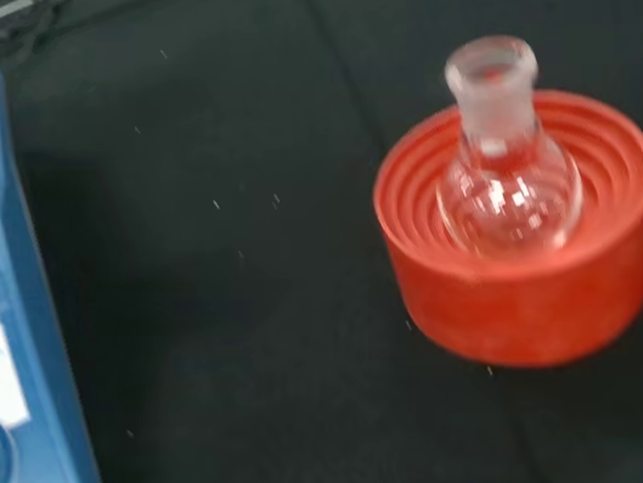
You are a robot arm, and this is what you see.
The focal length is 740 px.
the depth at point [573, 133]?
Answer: That's 272 millimetres.
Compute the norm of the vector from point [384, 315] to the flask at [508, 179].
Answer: About 79 millimetres.
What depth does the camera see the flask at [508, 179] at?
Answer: Estimated at 247 millimetres.
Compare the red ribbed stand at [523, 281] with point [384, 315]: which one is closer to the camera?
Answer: The closer one is the red ribbed stand at [523, 281].
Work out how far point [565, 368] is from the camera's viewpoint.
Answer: 259 millimetres.
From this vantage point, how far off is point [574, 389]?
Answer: It's 253 millimetres away.
